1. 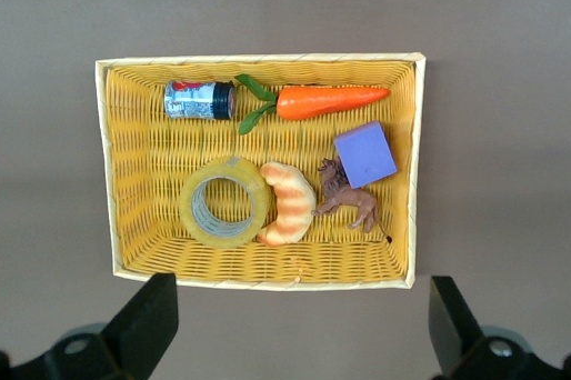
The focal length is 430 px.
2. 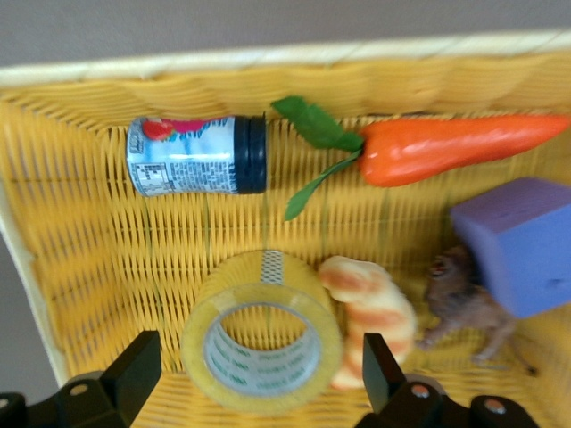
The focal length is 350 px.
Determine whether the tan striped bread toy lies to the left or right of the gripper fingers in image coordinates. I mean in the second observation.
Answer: right
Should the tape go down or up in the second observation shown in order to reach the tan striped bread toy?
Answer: up
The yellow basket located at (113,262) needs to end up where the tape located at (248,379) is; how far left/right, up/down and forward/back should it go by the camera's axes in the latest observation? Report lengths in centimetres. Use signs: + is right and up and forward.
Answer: +10.4, -8.9, -0.3
